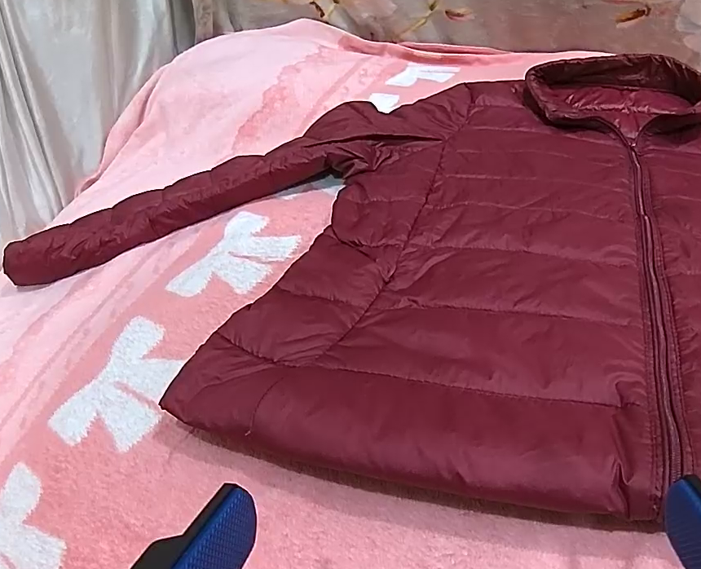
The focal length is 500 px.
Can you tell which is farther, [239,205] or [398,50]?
[398,50]

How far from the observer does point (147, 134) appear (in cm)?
68.5

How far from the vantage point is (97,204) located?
1.910 feet

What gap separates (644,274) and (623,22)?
0.52 meters

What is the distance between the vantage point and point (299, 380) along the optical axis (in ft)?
0.85

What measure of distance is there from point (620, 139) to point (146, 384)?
0.51 meters

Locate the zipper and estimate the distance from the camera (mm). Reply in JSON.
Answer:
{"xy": [658, 328], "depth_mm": 243}

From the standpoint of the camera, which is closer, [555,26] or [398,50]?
[555,26]

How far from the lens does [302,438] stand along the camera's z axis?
232mm

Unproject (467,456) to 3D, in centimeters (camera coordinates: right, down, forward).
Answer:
(4.8, 7.2, 19.8)

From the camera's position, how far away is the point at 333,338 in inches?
11.73

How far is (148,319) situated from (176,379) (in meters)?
0.12

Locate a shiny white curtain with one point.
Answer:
(10, 92)

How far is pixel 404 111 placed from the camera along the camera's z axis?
0.59 meters

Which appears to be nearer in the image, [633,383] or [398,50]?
[633,383]

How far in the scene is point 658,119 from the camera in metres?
0.45

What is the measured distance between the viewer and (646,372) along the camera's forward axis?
0.22m

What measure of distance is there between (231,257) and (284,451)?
0.22 meters

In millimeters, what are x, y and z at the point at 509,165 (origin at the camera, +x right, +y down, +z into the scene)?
(143, -114, 440)
